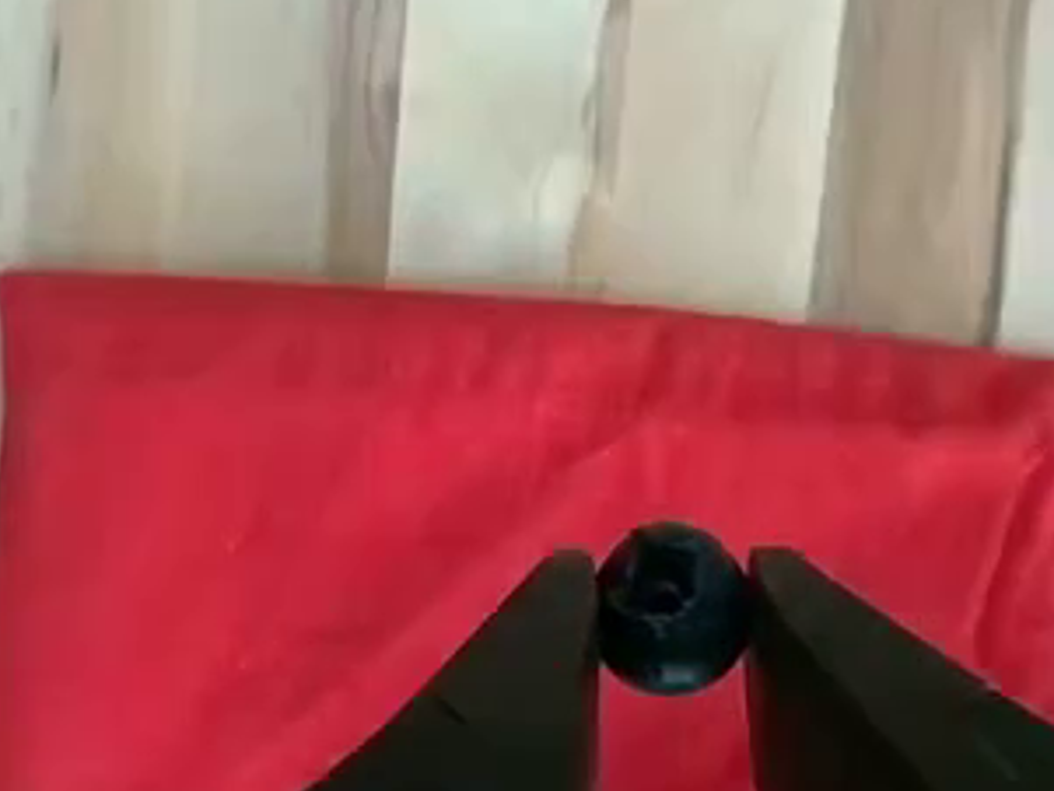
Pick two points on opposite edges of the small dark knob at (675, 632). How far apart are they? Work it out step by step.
True size: about 1.5 cm
Opposite edges: (675, 523), (675, 694)
Size in pixels = 694 - 523 = 171 px
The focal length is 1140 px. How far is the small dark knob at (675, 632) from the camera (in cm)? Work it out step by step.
Distance from the camera = focal length * true size / size in pixels = 1140 * 1.5 / 171 = 10.0 cm
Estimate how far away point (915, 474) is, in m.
0.234
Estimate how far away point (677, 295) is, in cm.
23.4
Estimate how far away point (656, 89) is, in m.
0.227
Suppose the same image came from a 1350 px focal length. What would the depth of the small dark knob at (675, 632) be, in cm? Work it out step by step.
Distance from the camera = focal length * true size / size in pixels = 1350 * 1.5 / 171 = 11.8 cm
